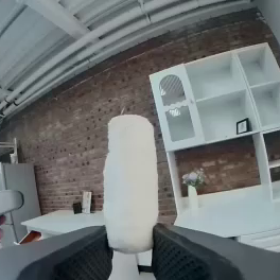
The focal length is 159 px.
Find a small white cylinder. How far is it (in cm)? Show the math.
Pixel: (130, 184)
Opposite edges: (103, 185), (157, 185)
Size in pixels = 157 − 103 = 54 px
True size ≈ 3.6 cm
Distance from the camera = focal length × true size / size in pixels = 159 × 3.6 / 54 = 10.6 cm
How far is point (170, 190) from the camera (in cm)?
148.2
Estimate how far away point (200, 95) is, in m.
1.32
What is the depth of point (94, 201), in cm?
181.1
